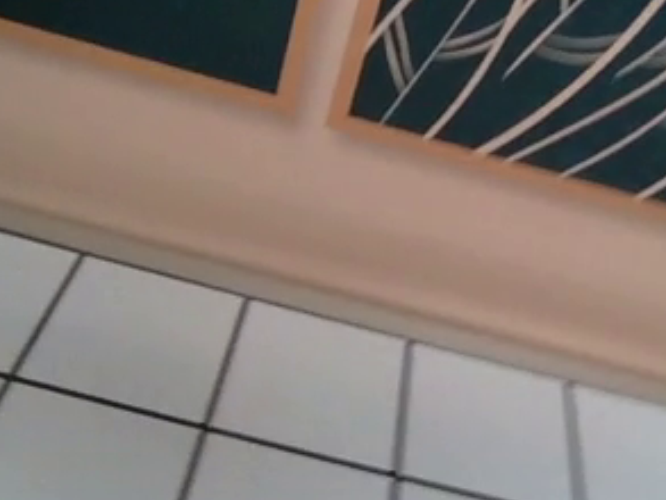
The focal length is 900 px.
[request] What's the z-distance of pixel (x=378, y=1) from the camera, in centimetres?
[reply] Roughly 46.4 centimetres.
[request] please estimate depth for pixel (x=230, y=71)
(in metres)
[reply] Roughly 0.504 metres.
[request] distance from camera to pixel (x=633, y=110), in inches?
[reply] Roughly 18.9 inches.
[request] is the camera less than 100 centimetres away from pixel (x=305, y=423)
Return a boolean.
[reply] True
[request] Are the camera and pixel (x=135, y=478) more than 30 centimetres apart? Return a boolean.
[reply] True
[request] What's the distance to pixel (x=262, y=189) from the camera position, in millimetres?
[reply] Roughly 550 millimetres.
